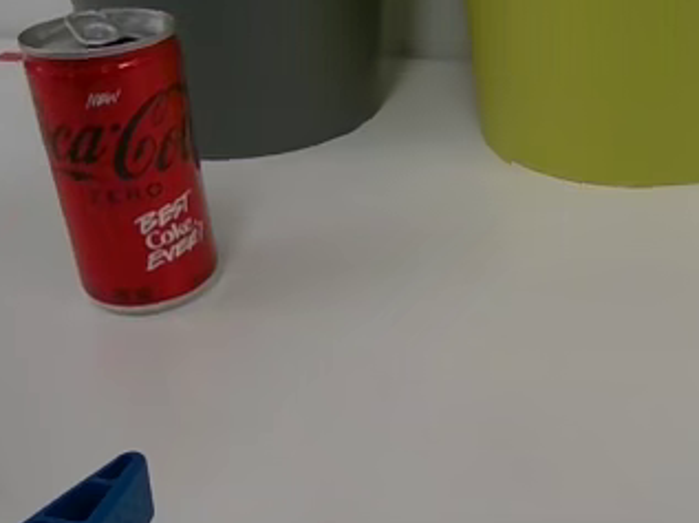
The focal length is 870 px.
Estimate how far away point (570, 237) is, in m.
0.38
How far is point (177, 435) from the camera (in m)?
0.27
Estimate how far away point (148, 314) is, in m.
0.33
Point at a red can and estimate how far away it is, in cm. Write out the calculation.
Position in the image: (113, 111)
Opposite edges: (90, 11), (165, 304)
Size in pixels = √((165 - 90)² + (304 - 11)²) = 302 px
Physical size ≈ 11.0 cm
Distance from the camera = focal length × physical size / size in pixels = 870 × 11.0 / 302 = 31.7 cm
